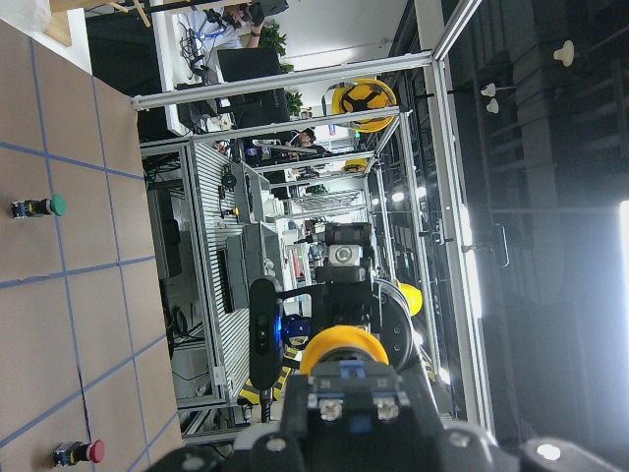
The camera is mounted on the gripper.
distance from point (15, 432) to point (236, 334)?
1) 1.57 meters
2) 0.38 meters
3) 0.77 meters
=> 1)
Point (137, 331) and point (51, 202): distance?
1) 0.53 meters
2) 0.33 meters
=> 1)
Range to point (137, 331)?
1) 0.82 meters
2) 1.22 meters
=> 2)
